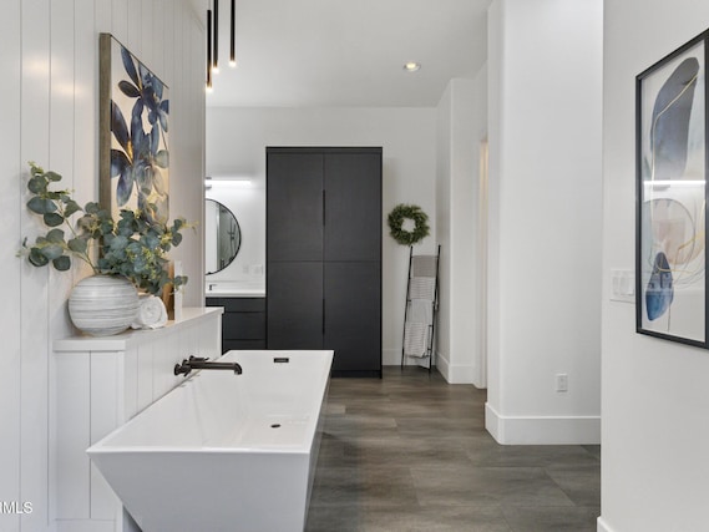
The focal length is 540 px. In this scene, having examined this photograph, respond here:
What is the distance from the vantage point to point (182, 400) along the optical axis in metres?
2.34

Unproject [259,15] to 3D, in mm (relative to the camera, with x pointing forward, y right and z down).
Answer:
(3694, -652, -1723)

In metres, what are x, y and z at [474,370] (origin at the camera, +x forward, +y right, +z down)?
(5.08, 1.12, 0.98)

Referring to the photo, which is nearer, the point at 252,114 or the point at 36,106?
the point at 36,106

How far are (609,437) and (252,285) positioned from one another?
4.40 meters

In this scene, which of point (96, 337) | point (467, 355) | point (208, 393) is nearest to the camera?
point (96, 337)

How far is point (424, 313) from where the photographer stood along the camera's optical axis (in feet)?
18.7

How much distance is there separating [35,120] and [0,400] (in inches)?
34.1

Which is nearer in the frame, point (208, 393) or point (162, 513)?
point (162, 513)

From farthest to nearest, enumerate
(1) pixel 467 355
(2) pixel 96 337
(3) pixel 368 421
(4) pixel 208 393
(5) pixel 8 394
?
(1) pixel 467 355, (3) pixel 368 421, (4) pixel 208 393, (2) pixel 96 337, (5) pixel 8 394

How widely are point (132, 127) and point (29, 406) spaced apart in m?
1.27

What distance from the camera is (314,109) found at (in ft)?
19.3

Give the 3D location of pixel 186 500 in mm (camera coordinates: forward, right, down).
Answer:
(1662, -523, 728)

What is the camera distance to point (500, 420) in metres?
3.38

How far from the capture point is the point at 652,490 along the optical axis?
5.81 ft

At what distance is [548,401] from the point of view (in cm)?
340

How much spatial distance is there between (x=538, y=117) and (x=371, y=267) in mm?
2349

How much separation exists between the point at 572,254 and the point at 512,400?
0.99 meters

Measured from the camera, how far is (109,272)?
6.36ft

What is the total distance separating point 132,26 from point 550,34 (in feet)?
8.00

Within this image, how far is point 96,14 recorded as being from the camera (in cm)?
209

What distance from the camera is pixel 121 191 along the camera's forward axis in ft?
7.38

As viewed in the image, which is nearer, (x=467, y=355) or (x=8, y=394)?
(x=8, y=394)
